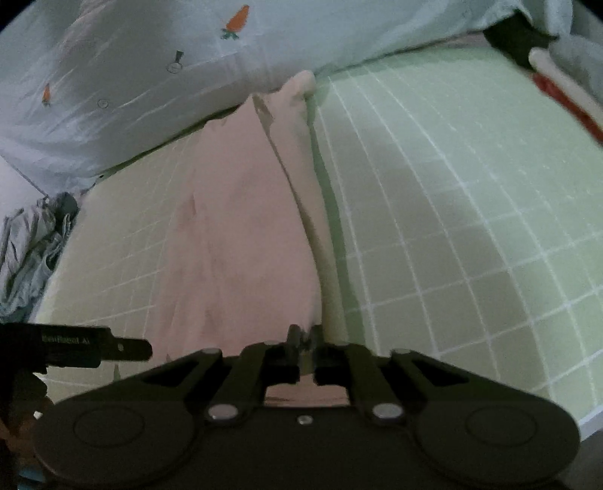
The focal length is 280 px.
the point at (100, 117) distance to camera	0.426 metres
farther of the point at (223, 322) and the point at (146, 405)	the point at (223, 322)
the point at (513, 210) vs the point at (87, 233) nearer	the point at (513, 210)
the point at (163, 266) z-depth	0.299 metres
